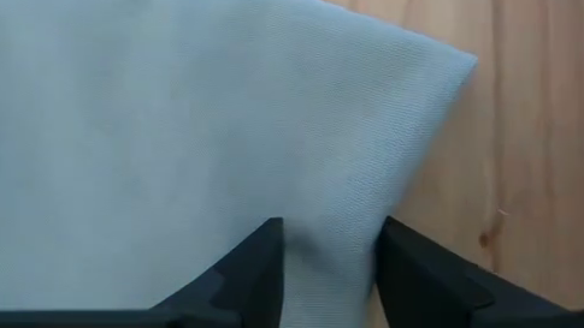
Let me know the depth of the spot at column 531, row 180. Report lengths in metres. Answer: roughly 0.098m
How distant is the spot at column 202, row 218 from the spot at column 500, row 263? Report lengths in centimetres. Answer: roughly 8.1cm
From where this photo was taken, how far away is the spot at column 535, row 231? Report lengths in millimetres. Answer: roughly 97mm
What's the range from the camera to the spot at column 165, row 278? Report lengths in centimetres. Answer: roughly 11.4cm
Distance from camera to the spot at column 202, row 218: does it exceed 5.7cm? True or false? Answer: true
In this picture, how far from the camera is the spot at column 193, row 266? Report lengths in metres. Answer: roughly 0.113m
